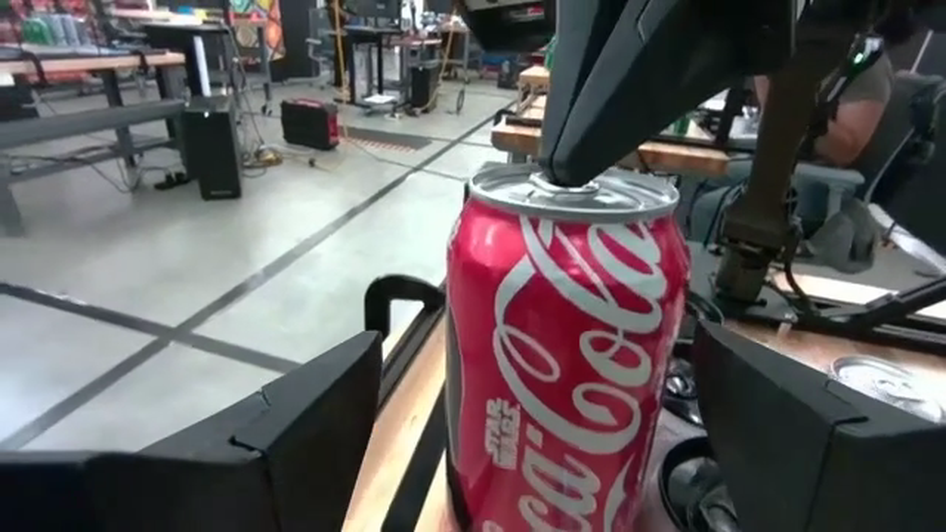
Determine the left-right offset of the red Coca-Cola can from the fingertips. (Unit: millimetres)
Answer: Right 9 mm
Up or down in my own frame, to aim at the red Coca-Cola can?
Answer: Up
